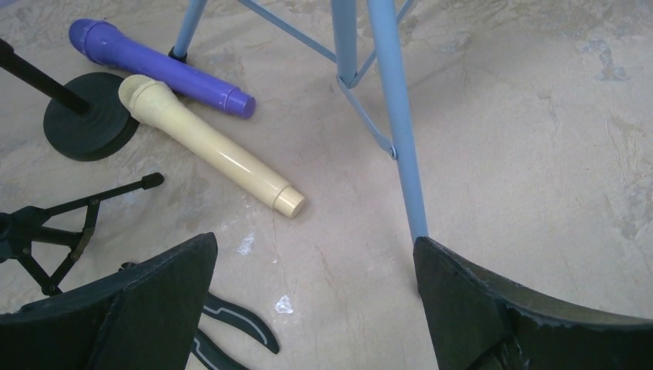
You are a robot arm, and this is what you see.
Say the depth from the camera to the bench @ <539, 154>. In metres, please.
0.335 metres

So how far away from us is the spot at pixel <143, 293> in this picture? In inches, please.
3.5 inches

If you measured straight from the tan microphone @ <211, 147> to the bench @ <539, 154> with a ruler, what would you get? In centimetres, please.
33.2 centimetres

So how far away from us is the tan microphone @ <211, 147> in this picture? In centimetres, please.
33.3 centimetres

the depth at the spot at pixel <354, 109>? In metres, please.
0.362 metres

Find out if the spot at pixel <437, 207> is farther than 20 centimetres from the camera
Yes

